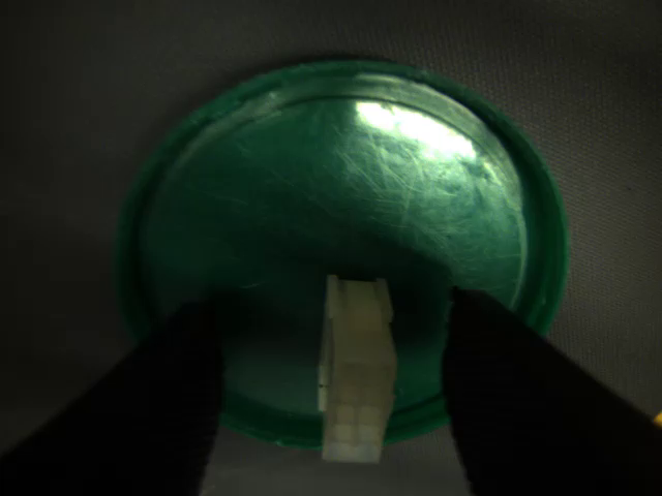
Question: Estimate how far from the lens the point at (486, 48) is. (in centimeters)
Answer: 11.2 centimeters.

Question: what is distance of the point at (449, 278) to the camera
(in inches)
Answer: 5.2 inches.

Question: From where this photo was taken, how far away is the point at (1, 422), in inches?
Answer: 5.5 inches.

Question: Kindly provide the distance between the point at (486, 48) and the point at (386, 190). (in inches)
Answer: 1.2 inches.

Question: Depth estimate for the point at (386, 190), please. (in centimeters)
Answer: 12.2 centimeters.

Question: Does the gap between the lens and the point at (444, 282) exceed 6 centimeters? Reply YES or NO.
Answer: YES.

